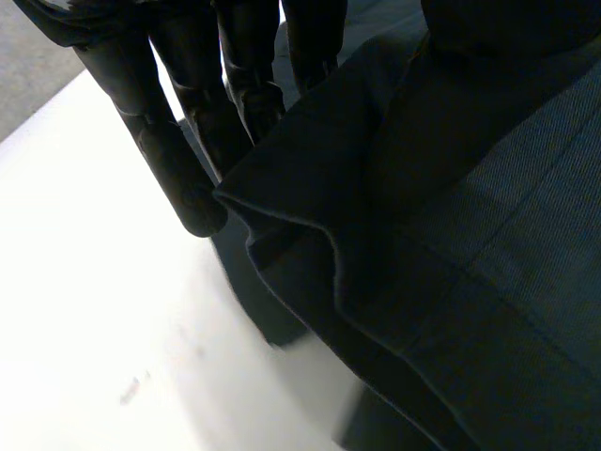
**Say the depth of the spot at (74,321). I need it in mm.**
About 284 mm.

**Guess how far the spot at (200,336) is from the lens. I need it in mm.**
About 231 mm.

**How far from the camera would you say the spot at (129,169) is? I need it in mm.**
About 381 mm.

